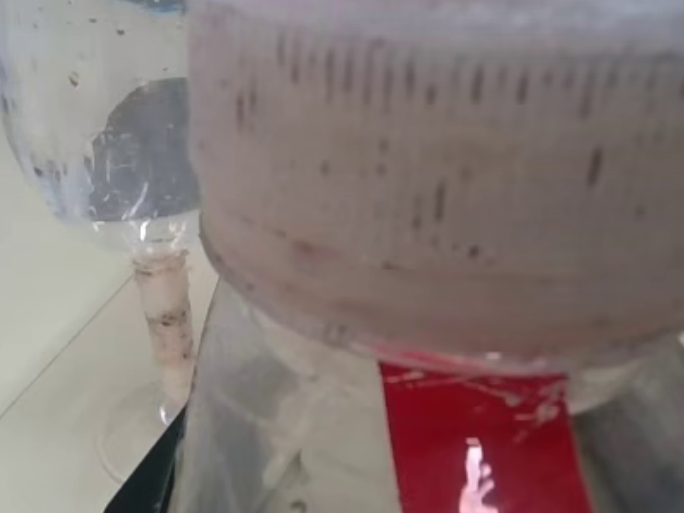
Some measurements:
which is deeper the spot at pixel (667,36) or the spot at pixel (156,307)
Format: JSON
Answer: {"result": "spot at pixel (156,307)"}
Given the spot at pixel (98,304) and the spot at pixel (12,434), return the one farther from the camera. Format: JSON
Answer: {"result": "spot at pixel (98,304)"}
Farther one, the spot at pixel (0,496) or the spot at pixel (156,469)? Format: JSON
Answer: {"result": "spot at pixel (0,496)"}
Does the gap between the lens and the spot at pixel (480,31) exceed 0.9 in? Format: JSON
Answer: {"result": true}
